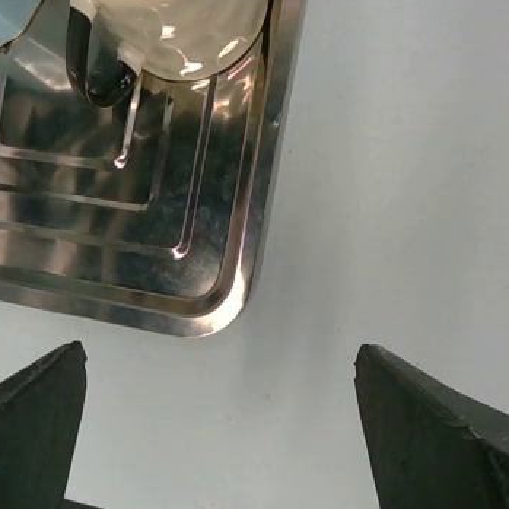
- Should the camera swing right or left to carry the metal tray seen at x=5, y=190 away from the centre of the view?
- right
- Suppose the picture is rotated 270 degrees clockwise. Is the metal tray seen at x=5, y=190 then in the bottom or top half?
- bottom
